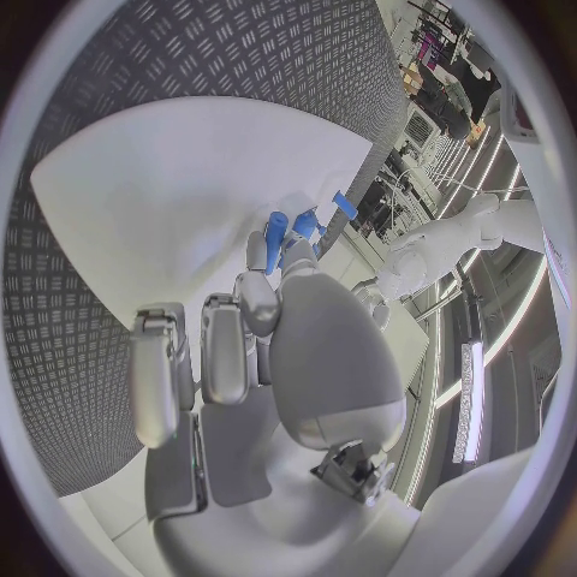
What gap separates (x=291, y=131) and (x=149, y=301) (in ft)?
0.433

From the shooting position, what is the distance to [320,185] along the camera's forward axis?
0.589 ft

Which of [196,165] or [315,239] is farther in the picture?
[315,239]

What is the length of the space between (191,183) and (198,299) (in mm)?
90

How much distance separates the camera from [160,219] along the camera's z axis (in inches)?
2.49

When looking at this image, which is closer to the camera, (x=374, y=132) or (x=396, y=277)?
(x=374, y=132)

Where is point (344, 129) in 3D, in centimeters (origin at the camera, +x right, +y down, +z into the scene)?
(6.7, -13.9, 13.7)

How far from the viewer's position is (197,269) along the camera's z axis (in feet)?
0.358

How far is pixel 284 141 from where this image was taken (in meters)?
0.094

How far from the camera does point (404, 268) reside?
0.286 metres

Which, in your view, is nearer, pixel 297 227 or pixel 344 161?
pixel 297 227

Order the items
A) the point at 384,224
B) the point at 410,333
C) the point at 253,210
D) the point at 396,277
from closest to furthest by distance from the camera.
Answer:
1. the point at 253,210
2. the point at 396,277
3. the point at 410,333
4. the point at 384,224

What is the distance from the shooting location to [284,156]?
0.104 meters

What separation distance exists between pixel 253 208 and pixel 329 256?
1230 millimetres

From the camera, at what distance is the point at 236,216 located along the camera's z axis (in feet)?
0.355

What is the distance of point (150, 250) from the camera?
68mm

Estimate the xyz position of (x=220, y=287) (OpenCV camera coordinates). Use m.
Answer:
(-0.061, 0.000, 0.152)

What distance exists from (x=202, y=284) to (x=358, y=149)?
0.263m

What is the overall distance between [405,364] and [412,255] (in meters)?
1.104

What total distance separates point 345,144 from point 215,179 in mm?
169

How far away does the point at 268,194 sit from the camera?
120 mm

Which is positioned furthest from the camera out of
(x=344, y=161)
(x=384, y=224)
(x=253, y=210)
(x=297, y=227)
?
(x=384, y=224)

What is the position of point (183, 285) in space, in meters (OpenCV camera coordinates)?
(-0.073, -0.001, 0.106)
